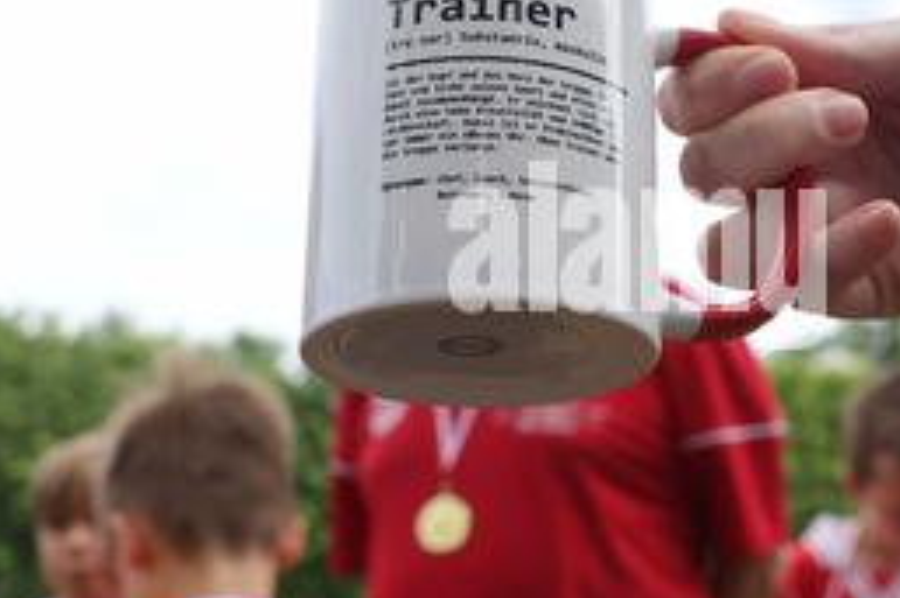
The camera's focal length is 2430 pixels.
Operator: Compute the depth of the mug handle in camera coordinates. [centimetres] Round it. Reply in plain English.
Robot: Estimated at 53 centimetres.
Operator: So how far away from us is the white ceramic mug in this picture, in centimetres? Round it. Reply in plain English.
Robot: I'd estimate 48 centimetres.
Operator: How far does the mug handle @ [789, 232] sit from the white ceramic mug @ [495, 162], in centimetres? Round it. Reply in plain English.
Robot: It's about 8 centimetres.
